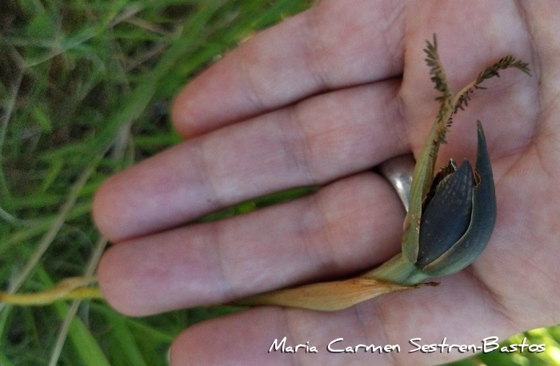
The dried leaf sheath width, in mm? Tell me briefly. Around 7 millimeters across.
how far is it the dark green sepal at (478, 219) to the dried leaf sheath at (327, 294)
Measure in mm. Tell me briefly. About 45 millimeters.
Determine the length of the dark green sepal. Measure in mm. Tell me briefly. close to 36 millimeters
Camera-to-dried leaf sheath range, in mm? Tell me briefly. Estimated at 214 millimeters.
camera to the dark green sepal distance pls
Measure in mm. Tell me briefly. About 192 millimeters.
